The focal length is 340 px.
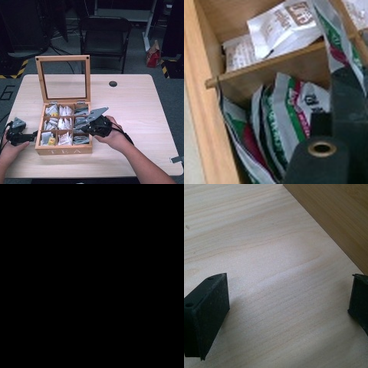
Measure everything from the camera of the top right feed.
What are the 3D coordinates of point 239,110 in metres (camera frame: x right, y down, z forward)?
(-0.017, 0.009, 0.171)

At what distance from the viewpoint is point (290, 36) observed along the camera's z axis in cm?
18.0

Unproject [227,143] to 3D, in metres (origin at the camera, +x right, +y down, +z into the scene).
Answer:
(-0.019, 0.020, 0.142)

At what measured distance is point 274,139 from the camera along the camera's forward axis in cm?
15.7

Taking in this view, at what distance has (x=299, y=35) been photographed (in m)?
0.180

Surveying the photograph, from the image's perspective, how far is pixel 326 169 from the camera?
0.214ft

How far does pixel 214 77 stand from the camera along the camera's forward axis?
154 millimetres

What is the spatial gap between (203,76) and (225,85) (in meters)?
0.010

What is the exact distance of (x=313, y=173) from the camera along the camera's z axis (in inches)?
2.53

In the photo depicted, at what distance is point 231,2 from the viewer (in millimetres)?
213

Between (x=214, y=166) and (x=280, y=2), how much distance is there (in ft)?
0.410

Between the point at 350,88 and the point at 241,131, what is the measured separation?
79mm

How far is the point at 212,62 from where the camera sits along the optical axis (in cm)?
17.6

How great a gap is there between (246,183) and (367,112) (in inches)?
3.09

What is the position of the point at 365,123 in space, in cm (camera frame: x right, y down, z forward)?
(2.0, 0.7, 7.6)

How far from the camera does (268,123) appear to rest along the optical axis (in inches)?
6.35
